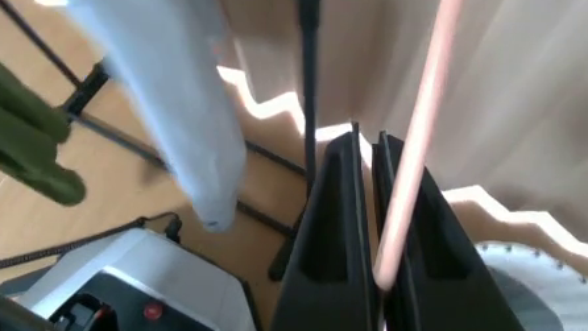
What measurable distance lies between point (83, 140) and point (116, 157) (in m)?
0.109

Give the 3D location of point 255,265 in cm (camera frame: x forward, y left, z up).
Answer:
(108.0, 9.4, -24.9)

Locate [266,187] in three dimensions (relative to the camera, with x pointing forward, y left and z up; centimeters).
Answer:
(112.2, 6.7, -5.8)

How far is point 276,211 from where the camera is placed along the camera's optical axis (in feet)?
3.619

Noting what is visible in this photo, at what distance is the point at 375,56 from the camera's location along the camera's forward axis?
28.80 inches

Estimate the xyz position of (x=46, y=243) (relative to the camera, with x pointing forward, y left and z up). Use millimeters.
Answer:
(1142, 622, -197)

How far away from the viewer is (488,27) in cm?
56.5

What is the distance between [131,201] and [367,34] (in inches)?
31.09

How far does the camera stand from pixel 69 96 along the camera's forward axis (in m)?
1.240

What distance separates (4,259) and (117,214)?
27.9 cm

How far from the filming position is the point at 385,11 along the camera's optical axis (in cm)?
61.7

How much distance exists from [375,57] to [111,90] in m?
0.850

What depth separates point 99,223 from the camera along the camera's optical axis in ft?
3.791

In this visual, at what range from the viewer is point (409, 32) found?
632 millimetres

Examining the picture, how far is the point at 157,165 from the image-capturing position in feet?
3.925

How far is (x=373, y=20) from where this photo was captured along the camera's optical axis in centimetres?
64.6

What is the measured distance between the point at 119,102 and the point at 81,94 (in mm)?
97

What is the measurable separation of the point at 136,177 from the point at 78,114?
25.2 centimetres
